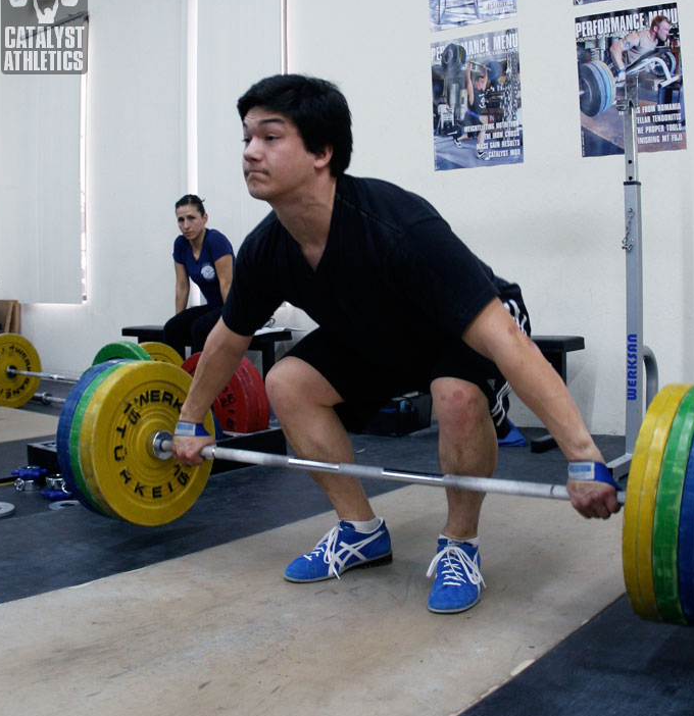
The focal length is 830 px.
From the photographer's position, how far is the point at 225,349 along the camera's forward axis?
5.51 feet

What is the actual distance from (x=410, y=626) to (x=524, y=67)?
260cm

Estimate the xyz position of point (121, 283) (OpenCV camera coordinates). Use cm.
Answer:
(-140, -47, 519)

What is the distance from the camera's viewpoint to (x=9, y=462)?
9.94 ft

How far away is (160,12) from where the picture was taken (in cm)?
486

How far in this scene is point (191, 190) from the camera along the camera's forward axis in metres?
4.70

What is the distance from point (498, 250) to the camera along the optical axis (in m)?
3.51

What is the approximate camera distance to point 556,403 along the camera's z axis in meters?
1.27

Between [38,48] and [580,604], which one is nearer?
[580,604]

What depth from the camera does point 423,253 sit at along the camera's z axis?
4.54 feet

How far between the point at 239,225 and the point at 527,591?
10.4ft

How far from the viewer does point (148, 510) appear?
1.87 meters

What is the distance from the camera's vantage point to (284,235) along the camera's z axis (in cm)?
158

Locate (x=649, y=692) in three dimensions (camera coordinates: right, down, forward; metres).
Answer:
(0.43, 0.48, 1.17)

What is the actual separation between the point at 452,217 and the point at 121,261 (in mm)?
2423

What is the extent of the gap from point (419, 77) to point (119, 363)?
7.48 ft

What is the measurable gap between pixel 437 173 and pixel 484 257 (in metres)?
0.43

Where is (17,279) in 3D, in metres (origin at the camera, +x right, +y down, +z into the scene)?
(-2.35, -0.56, 5.99)

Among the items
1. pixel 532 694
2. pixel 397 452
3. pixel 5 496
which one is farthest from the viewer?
pixel 397 452

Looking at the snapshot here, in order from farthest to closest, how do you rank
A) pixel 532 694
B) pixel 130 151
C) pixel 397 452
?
pixel 130 151, pixel 397 452, pixel 532 694

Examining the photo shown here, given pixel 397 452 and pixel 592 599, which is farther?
pixel 397 452

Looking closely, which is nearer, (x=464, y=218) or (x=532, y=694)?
(x=532, y=694)

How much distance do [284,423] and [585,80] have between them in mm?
2217
